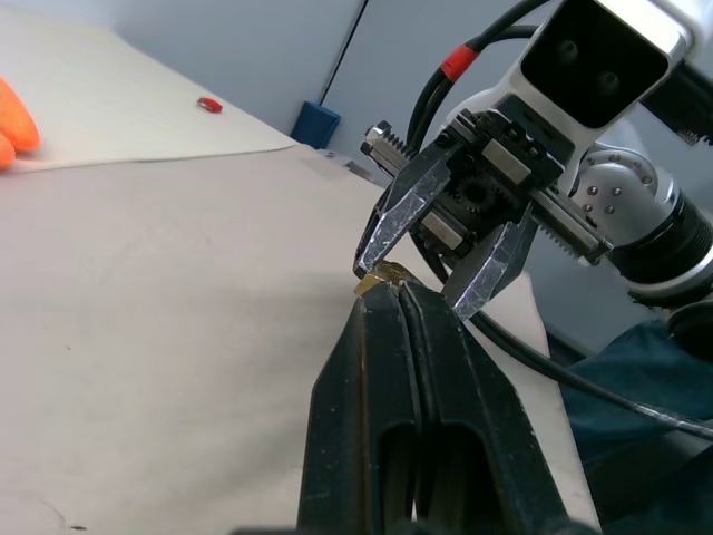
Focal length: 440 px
Operator: What depth does the camera see pixel [7, 493] at? No need to be exact.
Robot: Approx. 5 inches.
Operator: Tell me how far into the scene pixel [412, 134] sits, measured from the camera. No need to be exact.
Robot: Approx. 8 inches.
Operator: Camera-wise, pixel [33, 362] or pixel [677, 79], which is closer?
Robot: Pixel [677, 79].
Operator: How far away from the viewer does pixel [490, 135] sit? No need to be exact.
Robot: Approx. 6 inches.
Operator: Distance of pixel [546, 174] from the lens? No need to be exact.
Robot: Approx. 6 inches.
